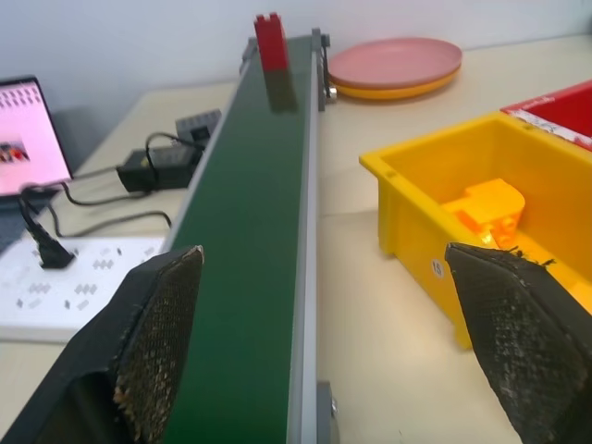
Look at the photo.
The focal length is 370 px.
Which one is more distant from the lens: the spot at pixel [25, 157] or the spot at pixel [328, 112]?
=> the spot at pixel [25, 157]
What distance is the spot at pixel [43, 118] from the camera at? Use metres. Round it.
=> 0.68m
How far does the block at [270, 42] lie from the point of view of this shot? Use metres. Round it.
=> 0.45m
